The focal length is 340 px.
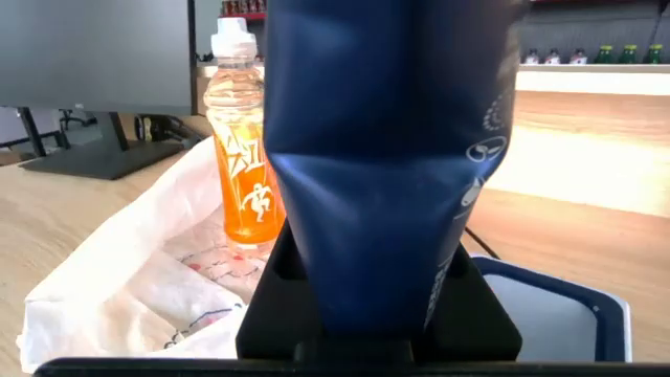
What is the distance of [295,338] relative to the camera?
6.7 centimetres

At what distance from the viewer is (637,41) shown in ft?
5.085

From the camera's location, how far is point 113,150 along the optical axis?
2.332ft

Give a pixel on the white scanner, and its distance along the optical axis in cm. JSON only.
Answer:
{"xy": [571, 304], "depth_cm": 21.1}

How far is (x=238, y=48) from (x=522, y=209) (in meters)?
0.408

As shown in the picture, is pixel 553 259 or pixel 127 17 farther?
pixel 127 17

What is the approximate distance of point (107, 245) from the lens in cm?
30.8

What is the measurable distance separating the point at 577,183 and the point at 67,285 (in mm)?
585

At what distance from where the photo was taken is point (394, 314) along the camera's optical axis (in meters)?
0.062

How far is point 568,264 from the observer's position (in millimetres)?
359

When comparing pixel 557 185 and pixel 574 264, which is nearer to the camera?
pixel 574 264

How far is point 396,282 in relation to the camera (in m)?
0.058

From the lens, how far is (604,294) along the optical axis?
0.212 m

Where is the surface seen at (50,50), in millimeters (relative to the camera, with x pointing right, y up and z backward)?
(-517, 250, -624)

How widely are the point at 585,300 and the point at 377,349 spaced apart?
8.47 inches

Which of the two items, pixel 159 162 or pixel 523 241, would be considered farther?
pixel 159 162

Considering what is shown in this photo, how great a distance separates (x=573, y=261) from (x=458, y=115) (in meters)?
0.406

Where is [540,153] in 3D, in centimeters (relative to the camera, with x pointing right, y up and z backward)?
(28.5, 4.7, -46.9)
